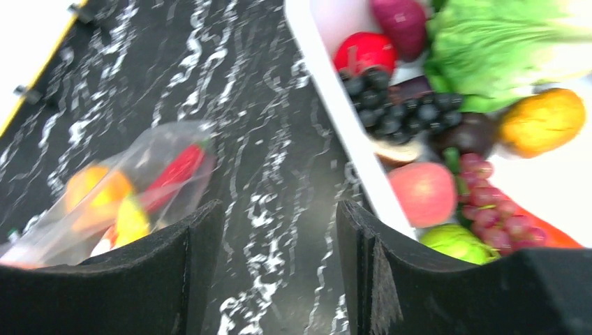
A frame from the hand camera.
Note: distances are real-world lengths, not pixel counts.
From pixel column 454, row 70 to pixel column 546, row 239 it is 176 millimeters.
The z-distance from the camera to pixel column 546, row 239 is 267 millimeters.
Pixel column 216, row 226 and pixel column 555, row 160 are 381 millimeters apart.
